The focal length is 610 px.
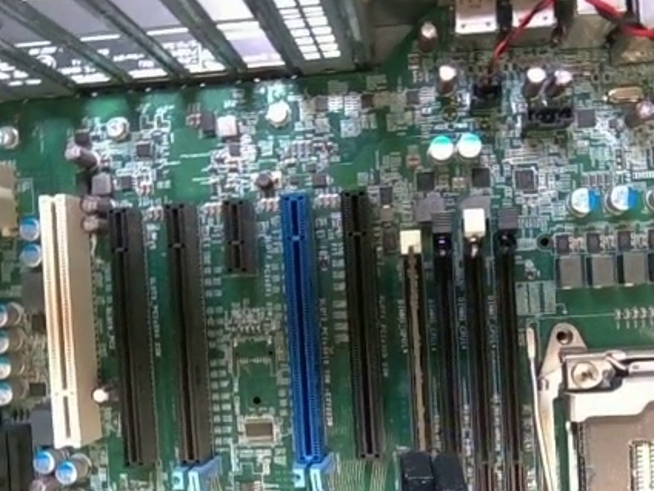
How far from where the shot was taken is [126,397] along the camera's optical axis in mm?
210

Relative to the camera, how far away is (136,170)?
225 mm

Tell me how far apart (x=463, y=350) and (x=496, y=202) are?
51mm

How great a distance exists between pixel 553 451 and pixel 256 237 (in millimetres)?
125

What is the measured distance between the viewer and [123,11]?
0.566 ft

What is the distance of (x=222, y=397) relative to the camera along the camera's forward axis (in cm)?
21.4

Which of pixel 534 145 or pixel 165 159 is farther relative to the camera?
pixel 165 159

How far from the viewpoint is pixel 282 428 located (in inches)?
8.26

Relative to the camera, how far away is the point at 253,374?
21.3 centimetres

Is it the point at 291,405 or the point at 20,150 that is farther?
the point at 20,150

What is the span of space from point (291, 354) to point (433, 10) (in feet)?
0.408

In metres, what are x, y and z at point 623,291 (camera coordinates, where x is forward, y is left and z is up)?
(0.194, -0.099, -0.015)

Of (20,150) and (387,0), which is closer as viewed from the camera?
(387,0)

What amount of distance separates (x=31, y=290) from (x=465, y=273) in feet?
0.499

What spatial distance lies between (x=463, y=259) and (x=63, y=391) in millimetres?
141

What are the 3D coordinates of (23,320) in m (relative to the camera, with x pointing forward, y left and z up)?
(0.225, 0.109, -0.028)

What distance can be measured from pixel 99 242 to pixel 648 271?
190 mm

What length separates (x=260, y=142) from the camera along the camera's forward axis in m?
0.219

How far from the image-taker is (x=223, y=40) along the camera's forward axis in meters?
0.193

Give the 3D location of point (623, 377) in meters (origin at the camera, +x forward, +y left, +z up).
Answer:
(0.185, -0.096, -0.043)

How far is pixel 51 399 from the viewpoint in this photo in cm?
20.7
